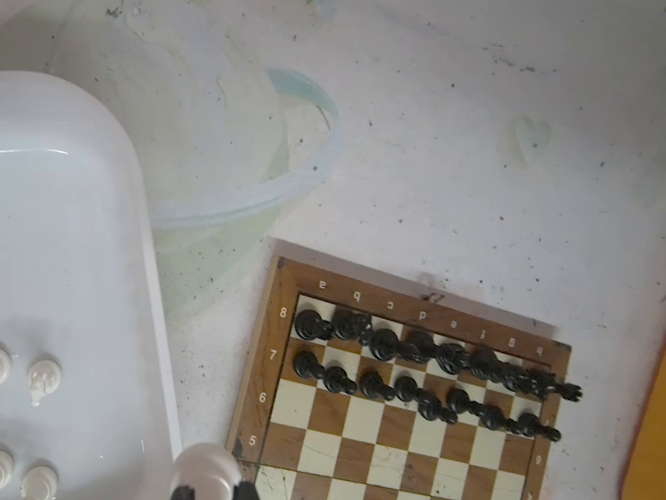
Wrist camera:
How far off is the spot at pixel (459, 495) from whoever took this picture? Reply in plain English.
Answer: From where the picture was taken, the spot at pixel (459, 495) is about 0.323 m away.
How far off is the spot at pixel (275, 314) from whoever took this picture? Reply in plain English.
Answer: From where the picture was taken, the spot at pixel (275, 314) is about 0.260 m away.
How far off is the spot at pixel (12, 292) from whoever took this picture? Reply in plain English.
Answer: From where the picture was taken, the spot at pixel (12, 292) is about 0.198 m away.
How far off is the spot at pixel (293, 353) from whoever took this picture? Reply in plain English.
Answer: From where the picture was taken, the spot at pixel (293, 353) is about 0.265 m away.
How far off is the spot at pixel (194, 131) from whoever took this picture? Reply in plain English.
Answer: From where the picture was taken, the spot at pixel (194, 131) is about 0.253 m away.
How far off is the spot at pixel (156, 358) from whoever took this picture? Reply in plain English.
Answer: From where the picture was taken, the spot at pixel (156, 358) is about 0.183 m away.
